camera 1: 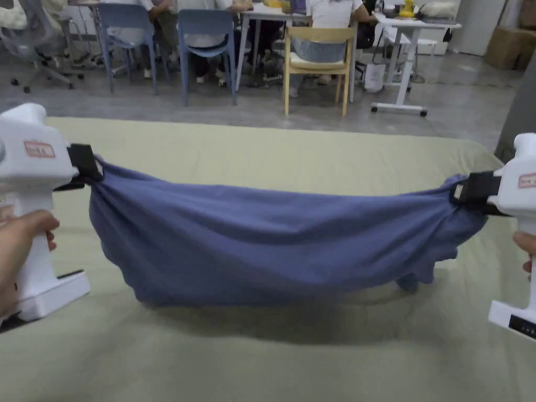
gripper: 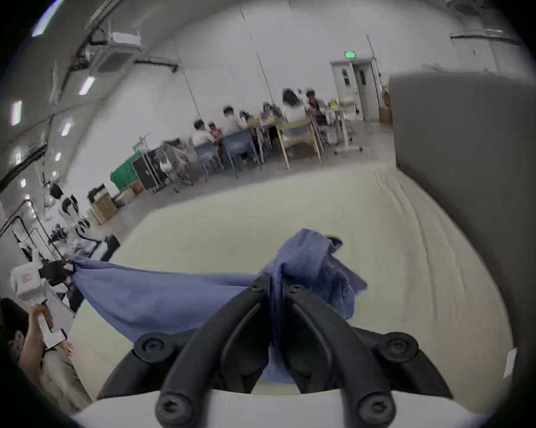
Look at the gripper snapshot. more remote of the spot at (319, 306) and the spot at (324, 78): spot at (324, 78)
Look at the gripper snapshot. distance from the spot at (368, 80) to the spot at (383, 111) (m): 1.33
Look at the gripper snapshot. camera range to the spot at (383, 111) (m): 3.63
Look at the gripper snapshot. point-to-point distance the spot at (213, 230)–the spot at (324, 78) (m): 5.51
